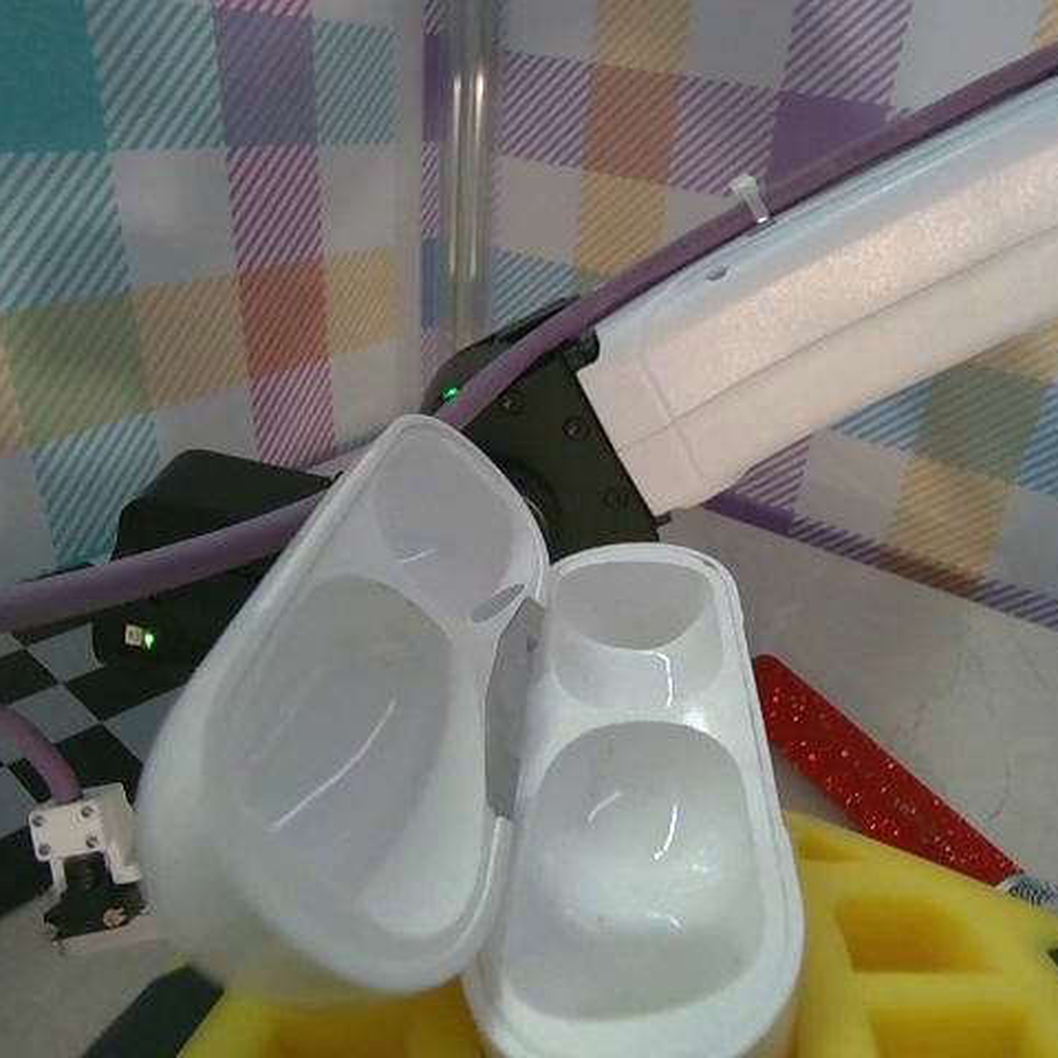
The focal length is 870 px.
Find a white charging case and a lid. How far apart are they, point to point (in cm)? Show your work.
White charging case: at (452, 759), depth ≈ 6.4 cm
Lid: at (329, 783), depth ≈ 5.4 cm
Offset across the image ≈ 0.6 cm
Depth offset = 6.4 - 5.4 = 1.0 cm
Distance = sqrt(offset across the image^2 + depth offset^2) = sqrt(0.6^2 + 1.0^2) = 1.2 cm
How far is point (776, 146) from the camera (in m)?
0.708
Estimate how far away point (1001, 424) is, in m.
0.705
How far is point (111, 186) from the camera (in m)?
0.553
